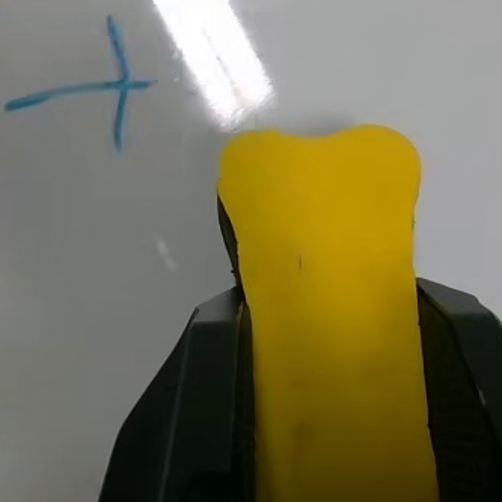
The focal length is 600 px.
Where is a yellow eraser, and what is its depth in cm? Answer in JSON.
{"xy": [317, 207], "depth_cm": 9.2}
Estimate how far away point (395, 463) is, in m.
0.080
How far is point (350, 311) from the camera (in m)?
0.086
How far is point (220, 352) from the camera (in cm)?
7.5
